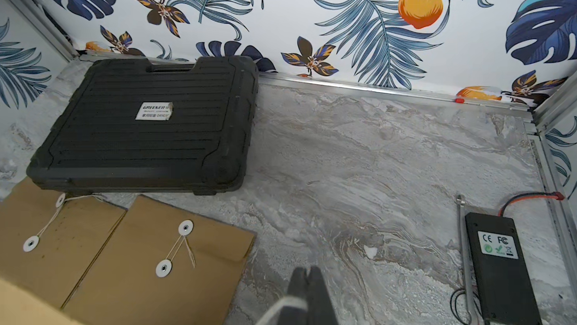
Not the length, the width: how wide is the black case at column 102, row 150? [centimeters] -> 36.2
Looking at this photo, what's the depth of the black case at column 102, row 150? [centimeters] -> 45.7
